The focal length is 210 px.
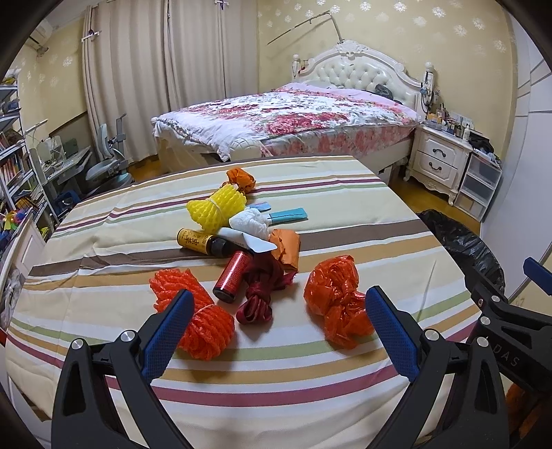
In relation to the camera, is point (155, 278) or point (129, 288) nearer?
point (155, 278)

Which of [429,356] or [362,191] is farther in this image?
[362,191]

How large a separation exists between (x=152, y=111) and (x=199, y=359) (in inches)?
113.36

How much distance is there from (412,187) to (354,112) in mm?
1051

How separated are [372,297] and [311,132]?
0.758 meters

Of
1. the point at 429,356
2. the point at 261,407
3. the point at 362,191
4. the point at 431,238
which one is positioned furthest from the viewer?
the point at 362,191

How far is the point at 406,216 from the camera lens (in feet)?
0.928

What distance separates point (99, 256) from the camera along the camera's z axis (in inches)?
9.48

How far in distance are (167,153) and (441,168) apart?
239.4cm

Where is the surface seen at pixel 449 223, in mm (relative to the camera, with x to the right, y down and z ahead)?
(407, -19, 384)

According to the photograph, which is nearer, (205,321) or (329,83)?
(205,321)

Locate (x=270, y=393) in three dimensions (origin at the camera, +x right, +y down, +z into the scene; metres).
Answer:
(-0.007, 0.125, 0.129)

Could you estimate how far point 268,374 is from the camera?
14.2 cm

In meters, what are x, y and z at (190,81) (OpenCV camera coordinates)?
(-1.146, -1.952, 2.055)

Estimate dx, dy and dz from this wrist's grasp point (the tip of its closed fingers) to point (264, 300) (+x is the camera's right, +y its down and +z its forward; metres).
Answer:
(-0.012, 0.025, 0.049)

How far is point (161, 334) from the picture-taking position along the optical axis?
0.072 metres

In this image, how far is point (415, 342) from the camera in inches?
2.45

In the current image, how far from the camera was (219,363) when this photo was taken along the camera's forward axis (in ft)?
0.485

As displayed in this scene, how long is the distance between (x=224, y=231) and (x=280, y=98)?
169.4 centimetres

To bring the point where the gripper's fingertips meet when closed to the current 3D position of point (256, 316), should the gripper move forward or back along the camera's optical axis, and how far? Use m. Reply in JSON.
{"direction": "forward", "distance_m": 0.038}

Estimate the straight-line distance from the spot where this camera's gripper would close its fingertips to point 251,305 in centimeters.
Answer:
5.3

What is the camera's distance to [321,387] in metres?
0.131

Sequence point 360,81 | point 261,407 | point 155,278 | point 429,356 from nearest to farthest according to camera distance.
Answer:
point 429,356
point 261,407
point 155,278
point 360,81

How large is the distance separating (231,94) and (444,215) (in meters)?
3.097

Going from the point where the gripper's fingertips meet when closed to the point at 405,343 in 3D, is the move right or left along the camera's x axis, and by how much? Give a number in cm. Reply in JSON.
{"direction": "right", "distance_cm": 5.1}

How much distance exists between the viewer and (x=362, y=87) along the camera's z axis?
1789 mm

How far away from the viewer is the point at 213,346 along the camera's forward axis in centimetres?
13.4
